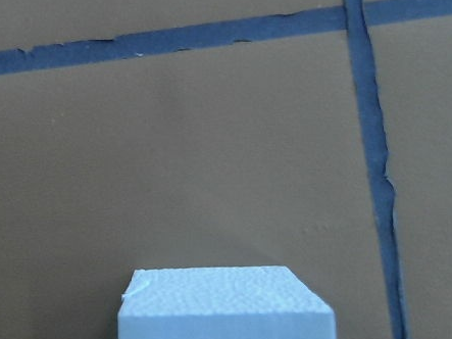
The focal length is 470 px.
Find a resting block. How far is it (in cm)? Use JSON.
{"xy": [249, 326], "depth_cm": 13.3}
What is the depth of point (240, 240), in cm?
19.1
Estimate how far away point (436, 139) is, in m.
0.194
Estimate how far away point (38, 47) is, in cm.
19.0
